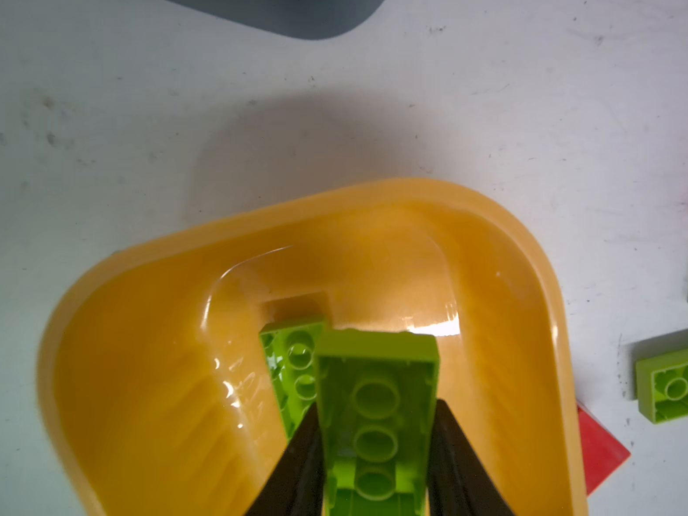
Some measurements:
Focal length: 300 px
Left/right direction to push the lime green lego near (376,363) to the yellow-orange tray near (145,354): left.
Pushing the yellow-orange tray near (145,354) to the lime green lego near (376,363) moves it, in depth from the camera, closer
